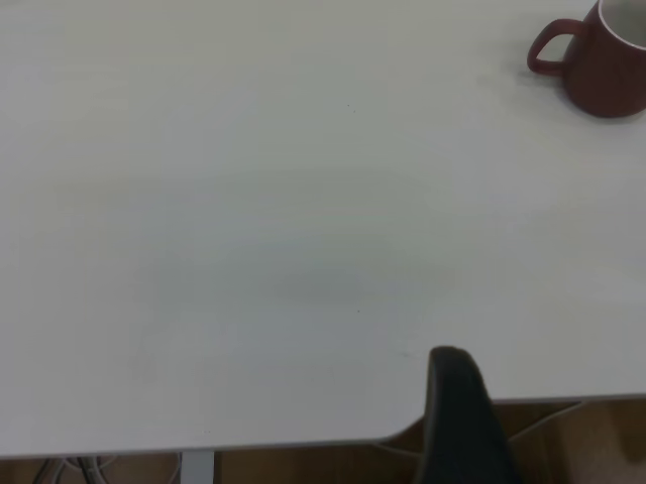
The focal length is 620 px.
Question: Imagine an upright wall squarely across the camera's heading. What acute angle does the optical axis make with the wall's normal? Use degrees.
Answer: 64 deg

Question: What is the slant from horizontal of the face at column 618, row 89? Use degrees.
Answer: 86 deg

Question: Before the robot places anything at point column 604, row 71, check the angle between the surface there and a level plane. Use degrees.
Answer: 87 deg

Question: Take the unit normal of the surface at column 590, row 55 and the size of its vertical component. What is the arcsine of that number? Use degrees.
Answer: 0 deg

